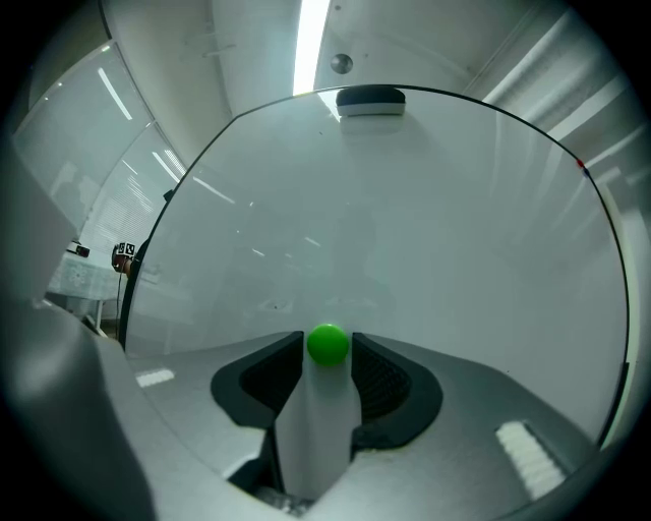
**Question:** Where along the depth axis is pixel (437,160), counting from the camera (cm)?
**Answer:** 13.8 centimetres.

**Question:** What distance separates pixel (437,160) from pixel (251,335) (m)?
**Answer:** 0.269 metres.

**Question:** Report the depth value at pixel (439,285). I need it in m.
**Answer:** 0.101 metres.

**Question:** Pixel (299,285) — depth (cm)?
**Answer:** 12.8 centimetres.

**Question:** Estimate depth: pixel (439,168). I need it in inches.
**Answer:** 5.3 inches.

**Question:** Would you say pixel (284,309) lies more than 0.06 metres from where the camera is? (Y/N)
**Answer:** Y.

